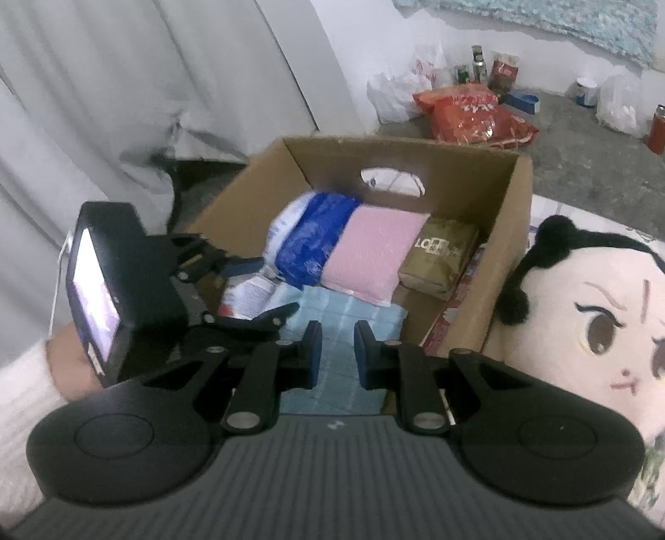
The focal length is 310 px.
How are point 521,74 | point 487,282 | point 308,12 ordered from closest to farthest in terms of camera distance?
point 487,282 → point 308,12 → point 521,74

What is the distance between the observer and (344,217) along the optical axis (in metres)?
0.345

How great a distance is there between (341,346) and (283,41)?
1.314 metres

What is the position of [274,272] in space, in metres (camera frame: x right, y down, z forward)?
(-0.063, 0.003, 0.342)

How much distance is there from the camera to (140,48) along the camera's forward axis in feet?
2.675

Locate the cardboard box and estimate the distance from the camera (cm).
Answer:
(507,195), 19.4 cm

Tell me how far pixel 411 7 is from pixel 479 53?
16.20 inches

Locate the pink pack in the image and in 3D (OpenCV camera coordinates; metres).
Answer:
(370, 254), at (0.037, -0.016, 0.312)

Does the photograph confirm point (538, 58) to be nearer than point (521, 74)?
Yes

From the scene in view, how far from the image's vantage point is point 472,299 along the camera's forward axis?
0.166 metres

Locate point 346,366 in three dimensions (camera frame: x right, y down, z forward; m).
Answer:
(0.012, 0.083, 0.263)

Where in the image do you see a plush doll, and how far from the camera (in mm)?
[593,325], 125 mm

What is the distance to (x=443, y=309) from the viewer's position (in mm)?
260

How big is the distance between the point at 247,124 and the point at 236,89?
171 millimetres

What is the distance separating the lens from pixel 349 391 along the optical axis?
24.9 cm

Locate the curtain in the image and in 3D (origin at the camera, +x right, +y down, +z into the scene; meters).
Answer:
(121, 102), at (-0.841, -0.649, 0.914)

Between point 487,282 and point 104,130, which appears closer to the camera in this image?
point 487,282

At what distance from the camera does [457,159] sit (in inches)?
9.61

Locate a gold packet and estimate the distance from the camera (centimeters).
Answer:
(441, 258), 27.7 centimeters

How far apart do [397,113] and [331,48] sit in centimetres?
40.9

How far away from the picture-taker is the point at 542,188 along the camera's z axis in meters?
0.792

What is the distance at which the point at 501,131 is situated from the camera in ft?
2.910
